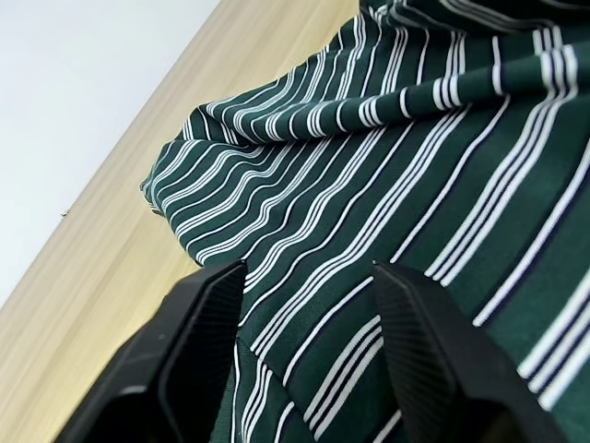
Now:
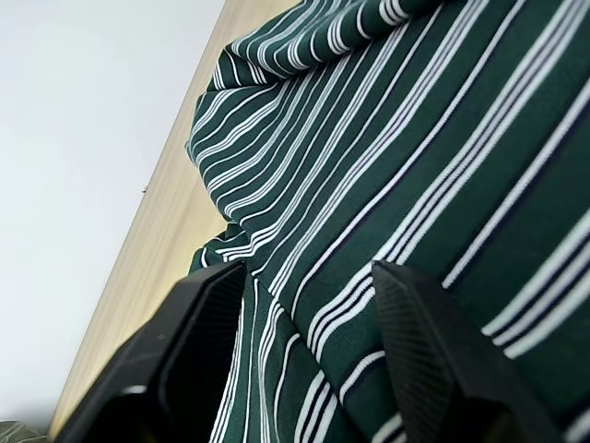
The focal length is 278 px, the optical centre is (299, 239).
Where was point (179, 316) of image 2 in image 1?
on the gripper
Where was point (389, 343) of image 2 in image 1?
on the gripper
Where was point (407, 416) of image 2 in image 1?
on the gripper
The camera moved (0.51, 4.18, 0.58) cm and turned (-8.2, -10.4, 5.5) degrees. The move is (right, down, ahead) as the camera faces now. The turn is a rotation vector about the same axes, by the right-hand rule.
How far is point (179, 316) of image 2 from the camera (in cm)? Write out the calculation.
In image 1: it moves with the camera, so can't triangulate
Estimated depth ≈ 6.3 cm
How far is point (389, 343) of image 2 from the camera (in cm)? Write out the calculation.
In image 1: it moves with the camera, so can't triangulate
Estimated depth ≈ 8.1 cm
